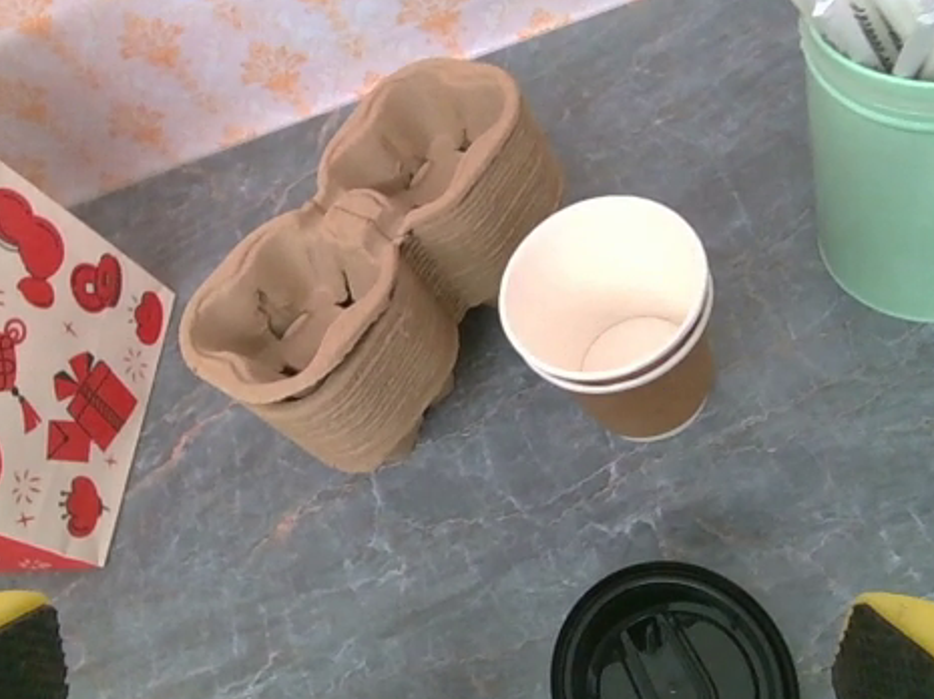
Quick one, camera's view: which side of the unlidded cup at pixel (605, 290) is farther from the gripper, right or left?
right

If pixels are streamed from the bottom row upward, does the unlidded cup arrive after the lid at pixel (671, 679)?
yes

